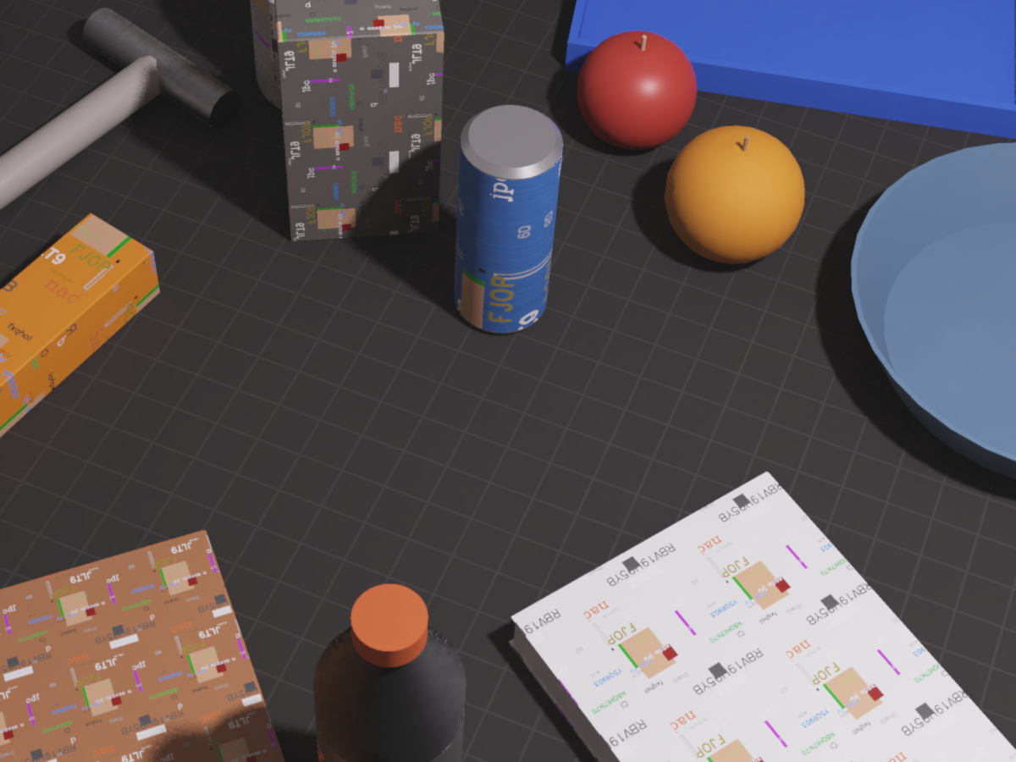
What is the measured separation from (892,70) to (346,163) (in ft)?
1.24

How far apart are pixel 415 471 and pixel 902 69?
1.446 feet

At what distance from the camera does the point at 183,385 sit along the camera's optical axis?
100.4cm

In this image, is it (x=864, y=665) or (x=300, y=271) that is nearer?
(x=864, y=665)

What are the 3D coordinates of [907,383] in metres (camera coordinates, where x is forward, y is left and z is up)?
(1.024, -0.223, -0.002)

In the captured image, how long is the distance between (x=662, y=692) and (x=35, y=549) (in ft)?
1.07

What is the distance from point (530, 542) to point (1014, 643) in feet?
0.82

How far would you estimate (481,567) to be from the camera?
944mm

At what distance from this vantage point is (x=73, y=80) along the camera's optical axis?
1.14m

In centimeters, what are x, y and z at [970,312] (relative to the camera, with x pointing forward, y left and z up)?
(105.8, -26.7, 3.9)

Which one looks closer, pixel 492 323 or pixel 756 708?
pixel 756 708

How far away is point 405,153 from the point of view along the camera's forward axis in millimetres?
1024

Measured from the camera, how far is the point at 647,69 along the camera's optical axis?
107.9cm

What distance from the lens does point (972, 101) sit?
1.14 meters

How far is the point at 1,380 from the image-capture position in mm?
955

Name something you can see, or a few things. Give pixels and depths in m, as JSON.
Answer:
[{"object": "bottle", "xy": [389, 686], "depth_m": 0.728}, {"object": "can", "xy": [505, 217], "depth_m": 0.954}]

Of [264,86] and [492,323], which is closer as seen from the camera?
[492,323]

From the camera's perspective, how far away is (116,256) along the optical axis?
100.9 centimetres
